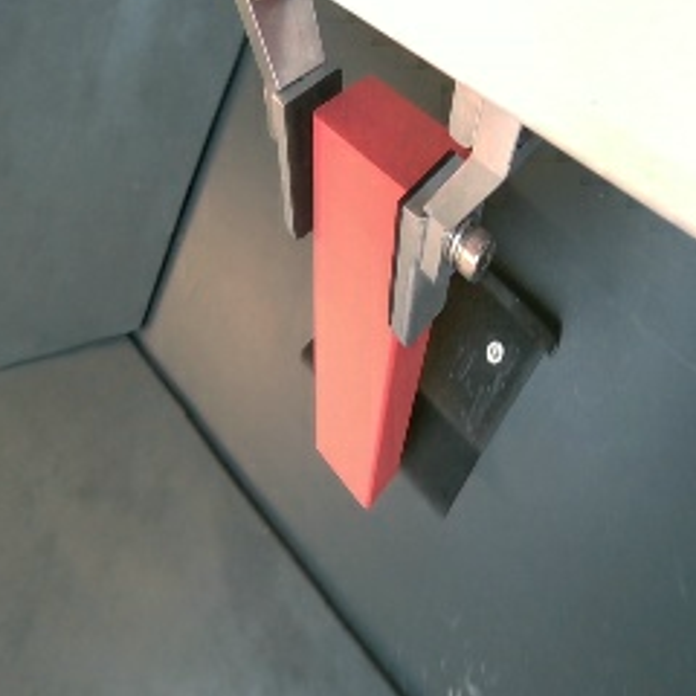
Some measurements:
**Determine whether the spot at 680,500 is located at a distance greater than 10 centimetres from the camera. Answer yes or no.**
Yes.

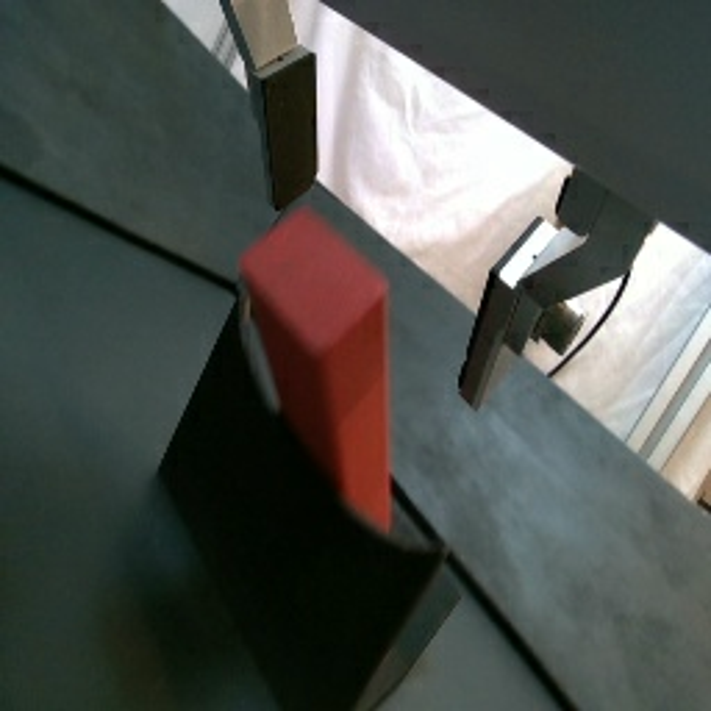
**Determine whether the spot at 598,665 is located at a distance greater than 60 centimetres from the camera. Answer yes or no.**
No.

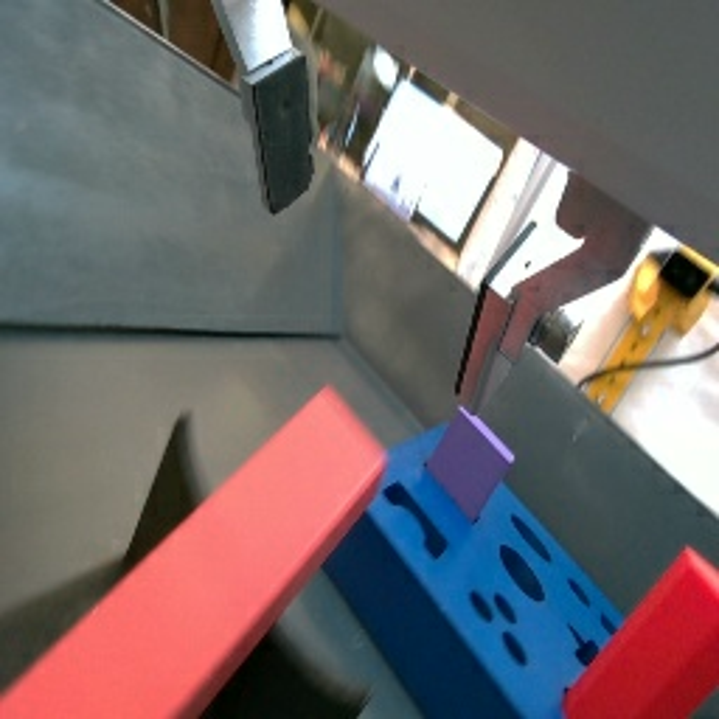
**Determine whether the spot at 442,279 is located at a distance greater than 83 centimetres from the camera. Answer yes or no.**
No.

